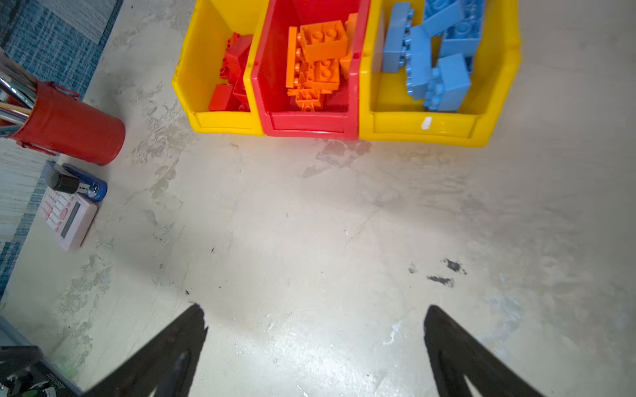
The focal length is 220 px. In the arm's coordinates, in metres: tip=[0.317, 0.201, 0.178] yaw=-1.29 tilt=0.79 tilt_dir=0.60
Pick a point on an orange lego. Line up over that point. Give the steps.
Orange lego: at (323, 37)
Spot straight below the gripper: (360, 287)
Error right in the image: about -0.022 m
Error up in the image: about 0.257 m
Image right, in the arm's axes = (cos(yaw), sin(yaw)) = (cos(-1.29), sin(-1.29)) = (0.277, -0.961)
Image up, in the arm's axes = (-sin(yaw), cos(yaw)) = (0.961, 0.277)
Move = error right * image right + error up * image up = -0.022 * (0.277, -0.961) + 0.257 * (0.961, 0.277) = (0.241, 0.092) m
Target = tip + move = (0.317, 0.201) + (0.241, 0.092) = (0.558, 0.293) m
Distance to move = sqrt(0.241^2 + 0.092^2) = 0.258 m
Lined up to begin with (within 0.02 m)? 0.258 >= 0.02, so no
